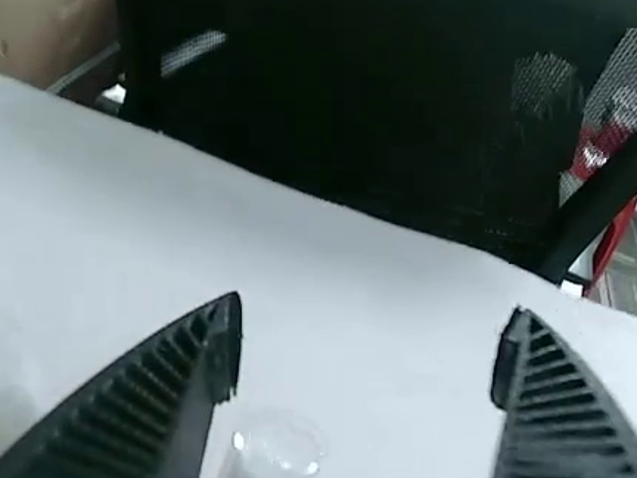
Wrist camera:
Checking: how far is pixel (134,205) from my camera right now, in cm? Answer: Around 40.0 cm.
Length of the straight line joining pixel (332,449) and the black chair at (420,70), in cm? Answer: Around 33.6 cm.
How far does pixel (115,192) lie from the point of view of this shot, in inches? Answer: Around 16.0 in.
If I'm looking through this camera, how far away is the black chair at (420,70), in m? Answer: Around 0.542 m.
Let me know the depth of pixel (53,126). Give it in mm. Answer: Around 440 mm.
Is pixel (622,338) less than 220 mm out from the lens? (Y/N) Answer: N.
